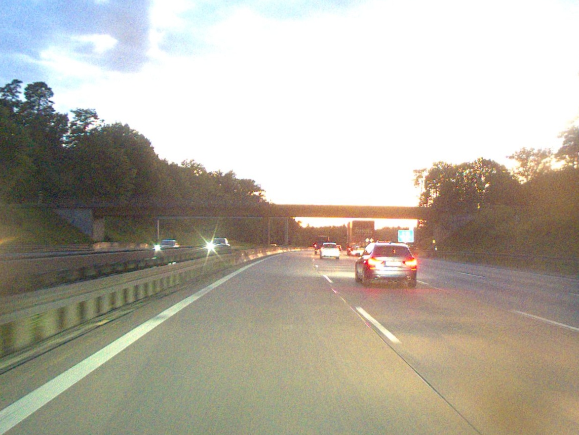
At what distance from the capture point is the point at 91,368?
914cm

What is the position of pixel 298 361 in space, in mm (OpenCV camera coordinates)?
(108, 1702, 9850)

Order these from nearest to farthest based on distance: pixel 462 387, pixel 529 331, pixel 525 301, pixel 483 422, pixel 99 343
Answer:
pixel 483 422 → pixel 462 387 → pixel 99 343 → pixel 529 331 → pixel 525 301

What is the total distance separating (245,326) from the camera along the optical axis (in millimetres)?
13663

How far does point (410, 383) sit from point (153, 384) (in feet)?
8.83

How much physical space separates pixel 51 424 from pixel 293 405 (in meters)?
2.15

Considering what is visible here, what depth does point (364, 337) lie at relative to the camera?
12447 millimetres

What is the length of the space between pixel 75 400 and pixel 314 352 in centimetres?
407

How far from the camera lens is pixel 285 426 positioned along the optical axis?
645cm

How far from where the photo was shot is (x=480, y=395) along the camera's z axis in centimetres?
778

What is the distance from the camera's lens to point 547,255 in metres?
52.5

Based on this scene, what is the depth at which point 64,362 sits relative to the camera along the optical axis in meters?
9.48

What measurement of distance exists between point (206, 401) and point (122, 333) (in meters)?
5.32

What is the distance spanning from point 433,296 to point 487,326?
25.8ft

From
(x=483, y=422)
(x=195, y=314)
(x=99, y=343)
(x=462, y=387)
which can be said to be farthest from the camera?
(x=195, y=314)

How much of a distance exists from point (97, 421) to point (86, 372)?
247 cm

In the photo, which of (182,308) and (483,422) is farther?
(182,308)

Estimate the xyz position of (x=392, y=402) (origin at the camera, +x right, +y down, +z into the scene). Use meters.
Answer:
(0.97, 1.66, 7.47)

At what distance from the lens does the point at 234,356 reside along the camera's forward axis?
10.2 meters

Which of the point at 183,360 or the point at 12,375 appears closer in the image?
the point at 12,375

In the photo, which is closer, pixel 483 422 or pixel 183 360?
pixel 483 422

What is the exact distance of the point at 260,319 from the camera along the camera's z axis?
1484 cm

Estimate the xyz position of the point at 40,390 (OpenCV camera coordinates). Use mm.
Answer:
(-2430, 1607, 7756)
